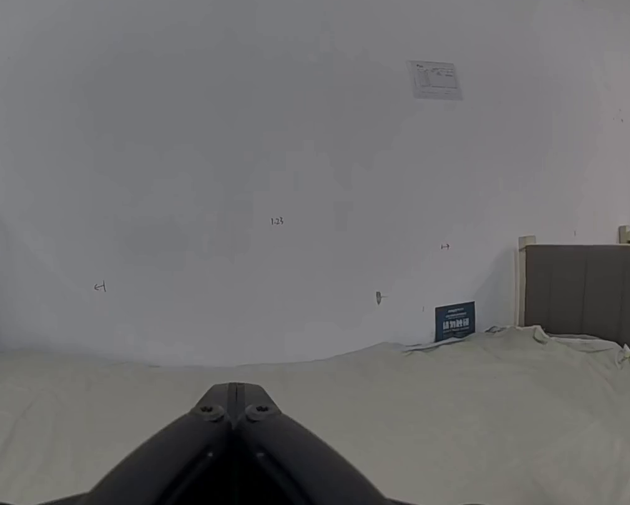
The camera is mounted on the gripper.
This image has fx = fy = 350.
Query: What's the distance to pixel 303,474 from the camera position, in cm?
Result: 7 centimeters
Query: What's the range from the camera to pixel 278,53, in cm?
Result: 116 centimeters
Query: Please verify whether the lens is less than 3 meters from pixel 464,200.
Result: yes
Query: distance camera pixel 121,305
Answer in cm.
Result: 109 centimeters
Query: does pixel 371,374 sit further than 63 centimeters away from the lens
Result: yes
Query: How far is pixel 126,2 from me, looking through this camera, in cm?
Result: 105 centimeters
